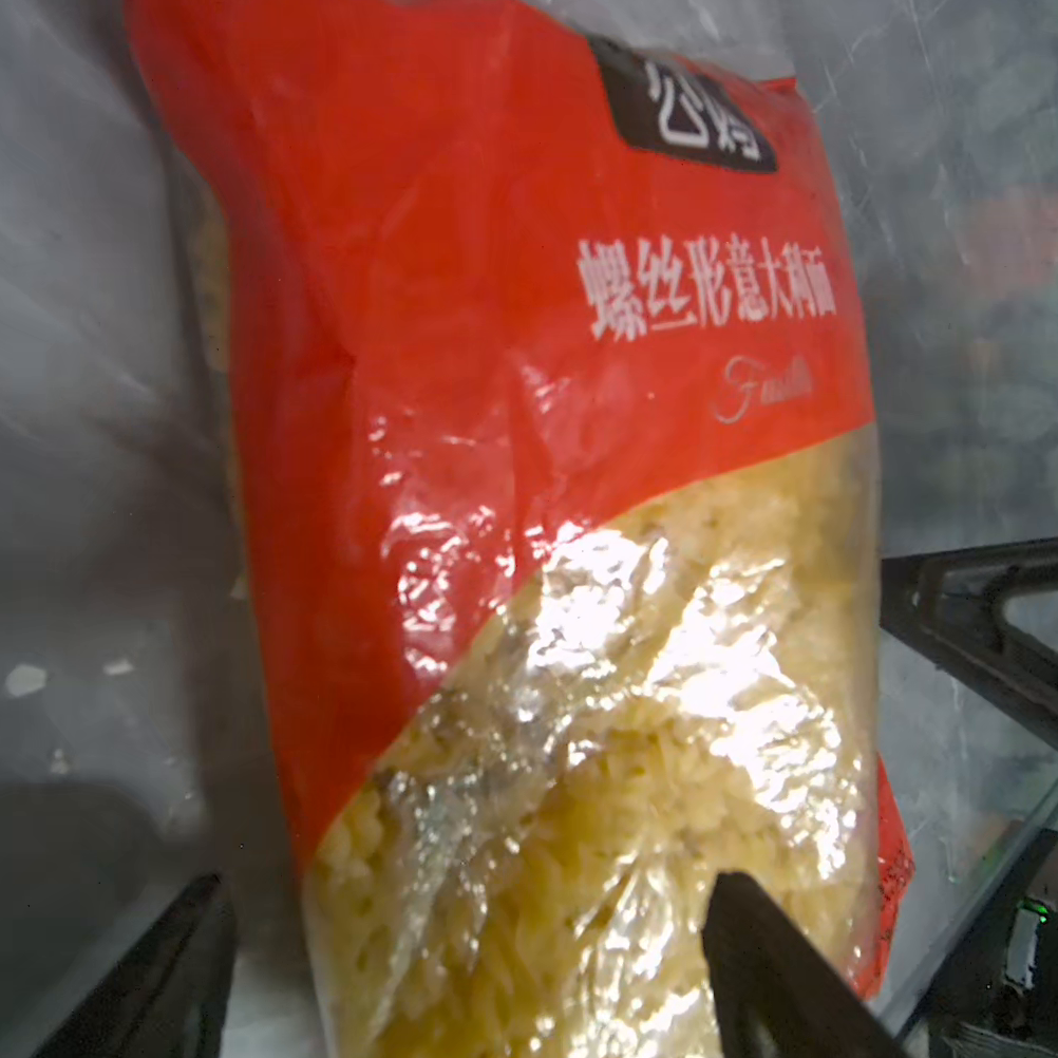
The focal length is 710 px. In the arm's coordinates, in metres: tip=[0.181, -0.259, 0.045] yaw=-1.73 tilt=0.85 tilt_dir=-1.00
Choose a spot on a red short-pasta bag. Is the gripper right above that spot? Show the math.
Red short-pasta bag: at (544, 347)
Spot straight below the gripper: (473, 920)
Offset right in the image ≈ 0.005 m
Offset up in the image ≈ 0.071 m
Image right, in the arm's axes = (cos(yaw), sin(yaw)) = (cos(-1.73), sin(-1.73)) = (-0.159, -0.987)
Image up, in the arm's axes = (-sin(yaw), cos(yaw)) = (0.987, -0.159)
Move = offset right * image right + offset up * image up = 0.005 * (-0.159, -0.987) + 0.071 * (0.987, -0.159) = (0.069, -0.016) m
New position = tip + move = (0.181, -0.259) + (0.069, -0.016) = (0.250, -0.275) m
Distance to move = sqrt(0.069^2 + (-0.016)^2) = 0.071 m
Lined up (within 0.02 m)? 0.071 >= 0.02, so no
